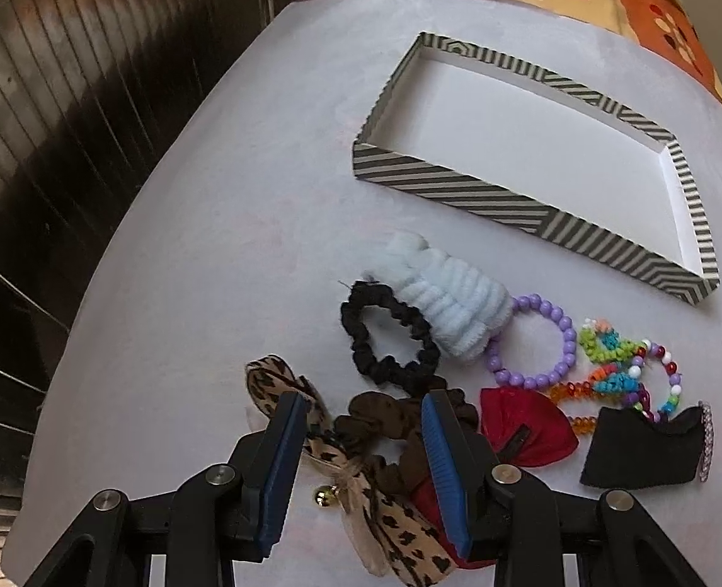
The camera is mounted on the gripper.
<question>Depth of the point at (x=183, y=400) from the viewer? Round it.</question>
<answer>Approximately 21 centimetres.</answer>
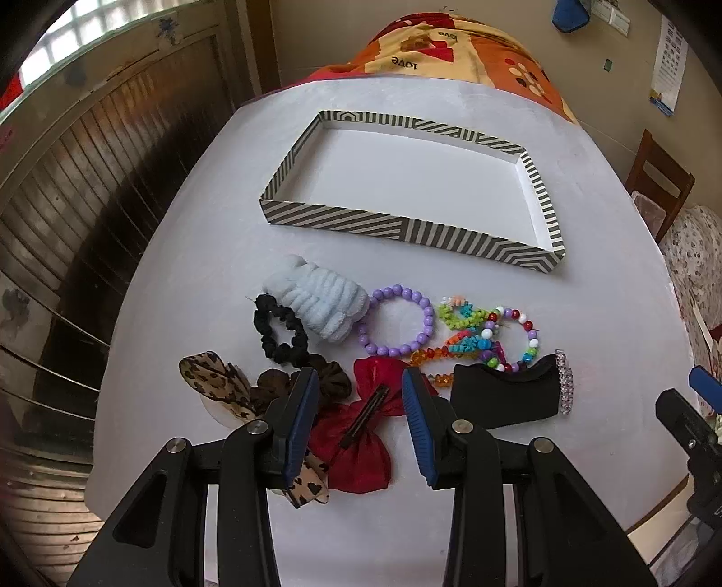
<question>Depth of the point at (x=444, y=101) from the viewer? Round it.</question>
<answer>Approximately 37 centimetres.</answer>
